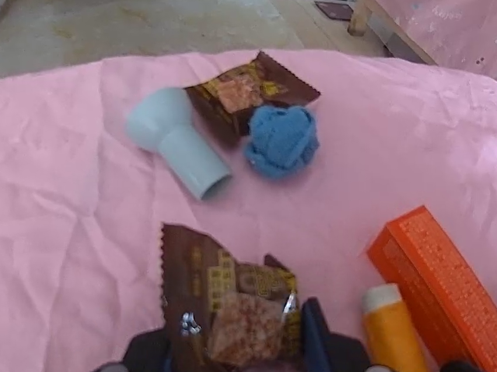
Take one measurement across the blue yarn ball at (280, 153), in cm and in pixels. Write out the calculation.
Actual size: about 3.1 cm
Edge pixels: (280, 180), (281, 107)
Size in pixels = sqrt((281 - 280)^2 + (180 - 107)^2) = 73 px
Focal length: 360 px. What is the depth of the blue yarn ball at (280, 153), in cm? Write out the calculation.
Depth = focal length * actual size / size in pixels = 360 * 3.1 / 73 = 15.3 cm
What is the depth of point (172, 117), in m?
0.14
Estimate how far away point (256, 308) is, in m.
0.10
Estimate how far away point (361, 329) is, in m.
0.13
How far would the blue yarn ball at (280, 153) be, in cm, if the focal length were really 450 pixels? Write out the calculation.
Depth = focal length * actual size / size in pixels = 450 * 3.1 / 73 = 19.1 cm
